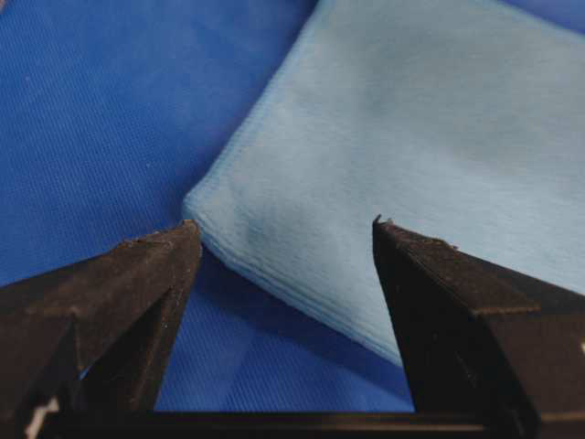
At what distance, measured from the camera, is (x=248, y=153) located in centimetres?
21.4

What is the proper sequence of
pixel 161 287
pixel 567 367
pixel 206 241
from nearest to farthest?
pixel 567 367, pixel 161 287, pixel 206 241

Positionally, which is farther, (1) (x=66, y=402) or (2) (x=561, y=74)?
(2) (x=561, y=74)

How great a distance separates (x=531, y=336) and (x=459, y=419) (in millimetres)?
17

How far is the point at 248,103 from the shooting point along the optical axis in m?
0.224

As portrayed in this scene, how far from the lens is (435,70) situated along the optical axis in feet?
0.744

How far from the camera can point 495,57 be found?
22.9 cm

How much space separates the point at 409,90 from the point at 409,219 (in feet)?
0.179

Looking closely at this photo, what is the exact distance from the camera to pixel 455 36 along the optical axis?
234 mm

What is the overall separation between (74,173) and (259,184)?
6.7 cm

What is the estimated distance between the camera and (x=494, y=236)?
0.198 meters

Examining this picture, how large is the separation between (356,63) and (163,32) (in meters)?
0.080

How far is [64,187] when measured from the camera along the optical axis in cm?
20.7

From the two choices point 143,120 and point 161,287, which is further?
point 143,120

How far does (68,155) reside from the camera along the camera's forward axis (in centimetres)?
21.2

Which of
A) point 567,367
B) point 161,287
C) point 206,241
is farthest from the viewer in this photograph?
point 206,241

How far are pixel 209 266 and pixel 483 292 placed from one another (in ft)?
0.370

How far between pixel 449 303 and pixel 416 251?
0.025 m

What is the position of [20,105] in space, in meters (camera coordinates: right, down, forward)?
(-0.099, -0.042, 0.220)

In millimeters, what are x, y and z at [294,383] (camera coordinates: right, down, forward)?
(4, 52, 182)

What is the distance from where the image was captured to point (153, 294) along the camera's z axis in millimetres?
127

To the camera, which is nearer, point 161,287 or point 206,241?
point 161,287

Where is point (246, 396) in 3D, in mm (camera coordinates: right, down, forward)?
(-11, 56, 181)
